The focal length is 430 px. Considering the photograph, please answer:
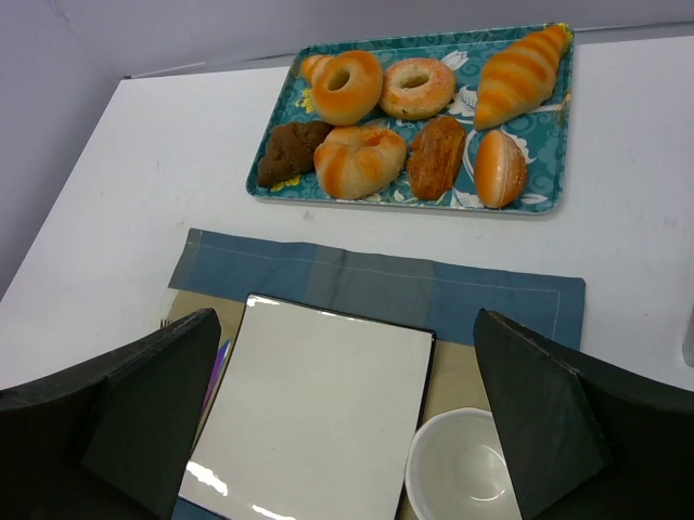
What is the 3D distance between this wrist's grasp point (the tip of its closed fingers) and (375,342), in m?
0.278

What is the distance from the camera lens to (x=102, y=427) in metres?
0.081

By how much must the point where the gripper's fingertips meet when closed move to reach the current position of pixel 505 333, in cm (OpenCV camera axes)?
(4.5, 0.0, -3.0)

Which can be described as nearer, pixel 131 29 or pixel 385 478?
pixel 385 478

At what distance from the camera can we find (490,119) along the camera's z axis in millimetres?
474

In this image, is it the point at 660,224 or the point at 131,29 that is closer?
the point at 660,224

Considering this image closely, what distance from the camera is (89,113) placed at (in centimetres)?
79.3

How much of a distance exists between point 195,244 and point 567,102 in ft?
1.556

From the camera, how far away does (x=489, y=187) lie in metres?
0.418

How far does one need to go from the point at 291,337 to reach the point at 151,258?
26.0 cm

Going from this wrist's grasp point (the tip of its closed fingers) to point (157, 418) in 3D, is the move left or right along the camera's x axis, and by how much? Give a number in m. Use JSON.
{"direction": "left", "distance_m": 0.046}

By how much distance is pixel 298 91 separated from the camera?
0.623 meters

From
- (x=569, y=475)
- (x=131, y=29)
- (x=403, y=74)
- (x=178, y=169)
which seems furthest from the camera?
(x=131, y=29)

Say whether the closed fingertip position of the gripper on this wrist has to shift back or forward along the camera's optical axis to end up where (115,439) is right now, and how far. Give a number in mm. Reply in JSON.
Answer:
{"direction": "back", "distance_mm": 63}

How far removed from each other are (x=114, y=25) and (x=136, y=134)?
197 millimetres

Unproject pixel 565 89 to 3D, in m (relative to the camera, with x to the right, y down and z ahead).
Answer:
(0.247, -0.188, 0.469)

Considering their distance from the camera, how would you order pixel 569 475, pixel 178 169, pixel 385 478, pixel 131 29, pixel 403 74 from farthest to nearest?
pixel 131 29 > pixel 178 169 > pixel 403 74 > pixel 385 478 > pixel 569 475

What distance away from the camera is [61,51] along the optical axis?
2.413ft

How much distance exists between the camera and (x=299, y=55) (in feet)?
2.092

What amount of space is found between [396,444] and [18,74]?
79.6cm

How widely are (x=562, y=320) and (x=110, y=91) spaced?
0.876m

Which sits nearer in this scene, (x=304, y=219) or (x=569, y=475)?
(x=569, y=475)

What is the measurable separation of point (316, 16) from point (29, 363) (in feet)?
2.071

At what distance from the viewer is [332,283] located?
0.471 metres

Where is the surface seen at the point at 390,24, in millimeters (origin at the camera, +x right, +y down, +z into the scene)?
(67, -328, 595)

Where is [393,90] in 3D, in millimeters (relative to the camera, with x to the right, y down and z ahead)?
(60, -203, 515)

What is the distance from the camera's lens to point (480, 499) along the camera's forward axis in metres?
0.281
